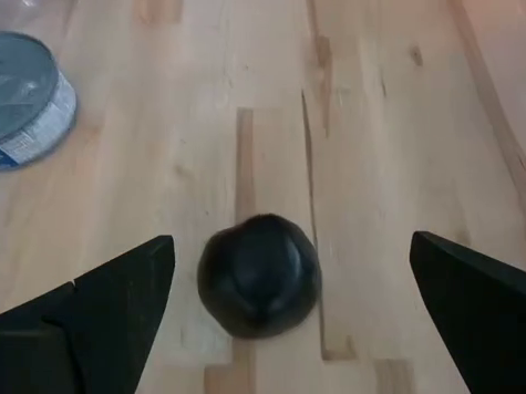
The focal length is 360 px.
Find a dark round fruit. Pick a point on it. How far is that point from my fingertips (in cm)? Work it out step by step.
Where the fingertips would meet: pixel (302, 252), depth ≈ 10.9 cm
Dark round fruit: pixel (257, 286), depth ≈ 14.2 cm
Ahead = object depth - fingertip depth = 14.2 - 10.9 = 3.3 cm
Right of the fingertips ≈ -1.4 cm
Down from the fingertips ≈ 1.9 cm
Total distance = √(ahead² + right² + down²) = √(3.3² + (-1.4)² + 1.9²) = 4.1 cm
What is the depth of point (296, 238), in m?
0.157
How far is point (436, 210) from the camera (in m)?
0.206
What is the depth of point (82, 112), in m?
0.239
